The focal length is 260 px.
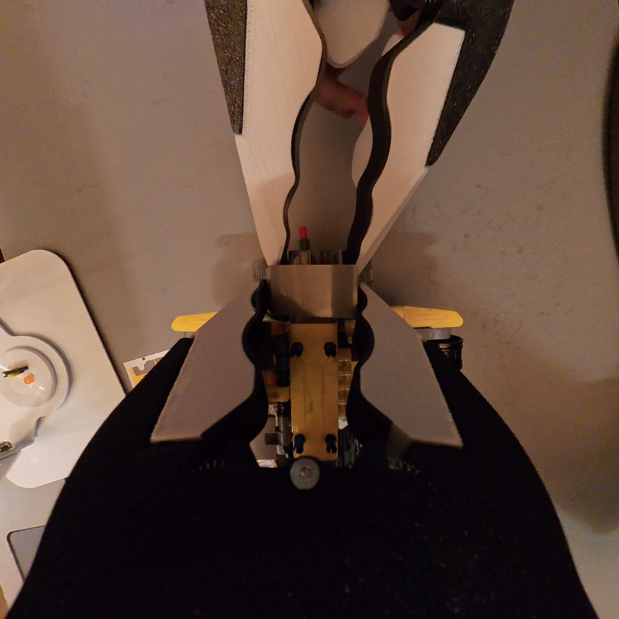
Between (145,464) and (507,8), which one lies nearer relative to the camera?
(145,464)

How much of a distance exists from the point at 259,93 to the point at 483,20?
0.079 m

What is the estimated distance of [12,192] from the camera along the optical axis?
250 mm

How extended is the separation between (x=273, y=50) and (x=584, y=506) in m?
0.427

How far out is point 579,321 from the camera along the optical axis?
0.234m

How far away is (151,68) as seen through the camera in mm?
231

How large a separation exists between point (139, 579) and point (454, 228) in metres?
0.272

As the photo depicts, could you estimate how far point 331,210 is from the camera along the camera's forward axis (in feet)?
0.776

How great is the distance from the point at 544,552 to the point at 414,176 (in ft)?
0.390

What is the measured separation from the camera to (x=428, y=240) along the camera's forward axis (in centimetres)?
23.5

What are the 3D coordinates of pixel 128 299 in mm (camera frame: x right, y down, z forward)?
(-179, -9, 257)

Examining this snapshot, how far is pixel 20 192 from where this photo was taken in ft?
0.821

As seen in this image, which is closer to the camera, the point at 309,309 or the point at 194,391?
the point at 194,391

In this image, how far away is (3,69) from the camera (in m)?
0.237

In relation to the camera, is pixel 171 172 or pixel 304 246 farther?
pixel 171 172

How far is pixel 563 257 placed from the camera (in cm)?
22.9

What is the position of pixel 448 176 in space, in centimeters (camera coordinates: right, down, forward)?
(12.2, -11.6, 22.8)

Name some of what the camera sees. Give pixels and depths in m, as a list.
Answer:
- yellow brick-built model [313, 378]: 0.128 m
- grey curved panel [311, 294]: 0.118 m
